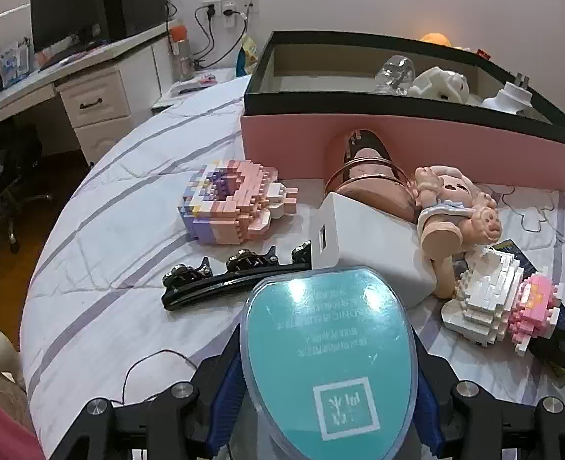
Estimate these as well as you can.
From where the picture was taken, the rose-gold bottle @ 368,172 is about 140 mm away.
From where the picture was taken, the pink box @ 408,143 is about 177 mm away.
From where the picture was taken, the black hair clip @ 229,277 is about 133 mm away.
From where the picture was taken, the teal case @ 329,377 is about 78 mm away.
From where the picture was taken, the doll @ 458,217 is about 118 mm away.
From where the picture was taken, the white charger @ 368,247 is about 114 mm away.
